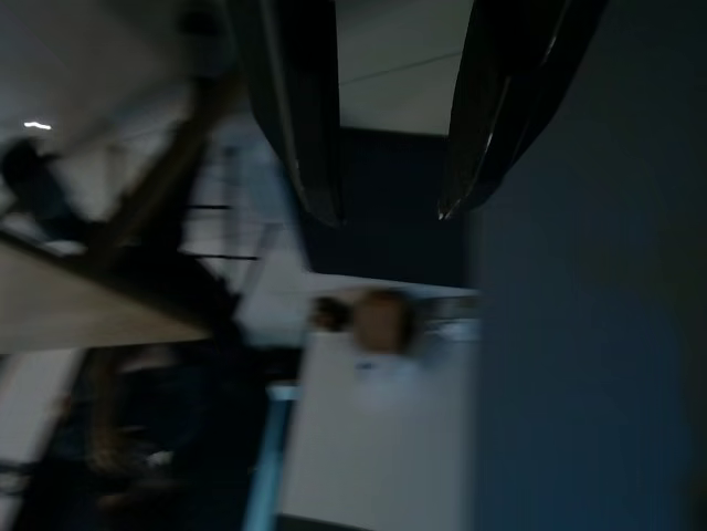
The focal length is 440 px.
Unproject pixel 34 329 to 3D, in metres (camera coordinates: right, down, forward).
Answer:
(-0.660, 0.120, 0.876)

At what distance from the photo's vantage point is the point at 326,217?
101 mm

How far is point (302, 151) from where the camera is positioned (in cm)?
7.3

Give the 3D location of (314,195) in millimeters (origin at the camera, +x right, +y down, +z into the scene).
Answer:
(-8, -15, 87)

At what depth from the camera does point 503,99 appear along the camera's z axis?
6.8 cm

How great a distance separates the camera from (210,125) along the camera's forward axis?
0.776 meters

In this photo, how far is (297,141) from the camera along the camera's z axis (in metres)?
0.071

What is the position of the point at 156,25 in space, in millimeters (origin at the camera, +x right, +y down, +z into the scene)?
(-402, -491, 861)

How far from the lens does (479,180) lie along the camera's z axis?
0.084 m

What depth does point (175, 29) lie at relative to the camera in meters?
0.863

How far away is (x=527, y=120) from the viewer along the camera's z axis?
0.070 m

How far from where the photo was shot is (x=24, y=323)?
86.3 centimetres

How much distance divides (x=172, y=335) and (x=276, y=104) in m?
0.865
